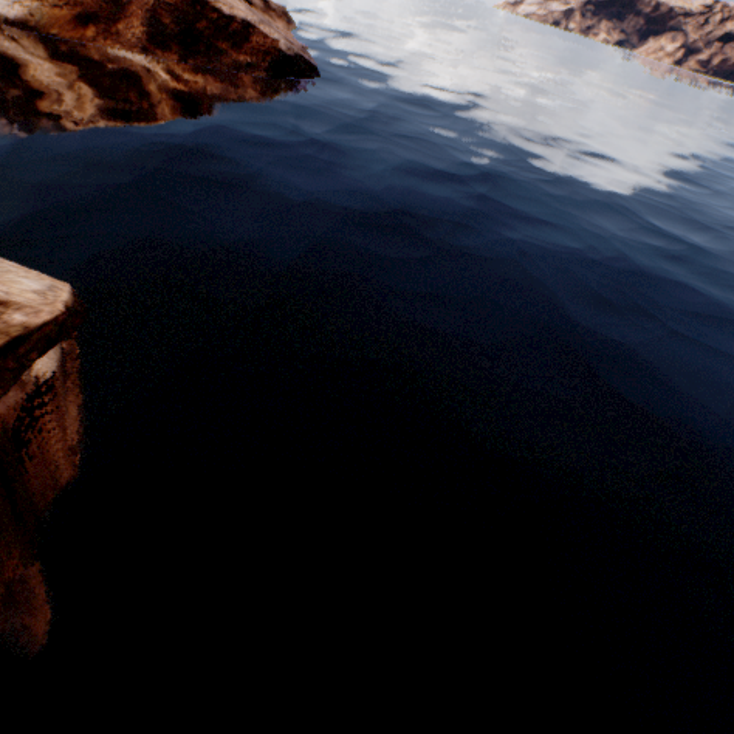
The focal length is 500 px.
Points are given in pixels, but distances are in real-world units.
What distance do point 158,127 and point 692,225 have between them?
28.4 metres

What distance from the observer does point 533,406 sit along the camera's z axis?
13.1 m

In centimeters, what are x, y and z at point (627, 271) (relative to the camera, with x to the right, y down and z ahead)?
(1105, -409, 2056)

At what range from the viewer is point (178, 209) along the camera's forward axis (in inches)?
640

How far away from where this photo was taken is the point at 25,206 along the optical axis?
1443 cm

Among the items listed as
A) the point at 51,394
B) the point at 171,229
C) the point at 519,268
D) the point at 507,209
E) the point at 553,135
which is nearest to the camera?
the point at 51,394

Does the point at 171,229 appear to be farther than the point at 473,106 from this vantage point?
No

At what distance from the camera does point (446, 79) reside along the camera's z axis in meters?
42.0

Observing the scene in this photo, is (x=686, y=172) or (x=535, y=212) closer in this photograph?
(x=535, y=212)

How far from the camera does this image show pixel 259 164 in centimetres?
2021

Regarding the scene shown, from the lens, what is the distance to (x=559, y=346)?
15.4 m

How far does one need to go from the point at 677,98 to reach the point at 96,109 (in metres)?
81.7

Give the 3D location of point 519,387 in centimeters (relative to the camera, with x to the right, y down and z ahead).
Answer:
(414, 51, 1353)

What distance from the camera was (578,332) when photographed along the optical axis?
16.3m

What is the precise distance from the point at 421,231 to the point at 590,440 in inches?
402

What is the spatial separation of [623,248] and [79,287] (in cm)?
2179

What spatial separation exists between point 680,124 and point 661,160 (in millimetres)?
21817

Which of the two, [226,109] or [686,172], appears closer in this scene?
[226,109]

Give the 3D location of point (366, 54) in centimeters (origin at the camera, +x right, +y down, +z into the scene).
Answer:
(-8, -2843, 4234)

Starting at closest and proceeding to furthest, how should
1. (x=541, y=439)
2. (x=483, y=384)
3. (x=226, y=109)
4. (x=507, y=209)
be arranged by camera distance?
(x=541, y=439)
(x=483, y=384)
(x=507, y=209)
(x=226, y=109)

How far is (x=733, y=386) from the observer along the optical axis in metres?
16.0

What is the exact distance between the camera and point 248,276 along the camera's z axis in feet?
47.3

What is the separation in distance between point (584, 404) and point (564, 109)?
41.6m
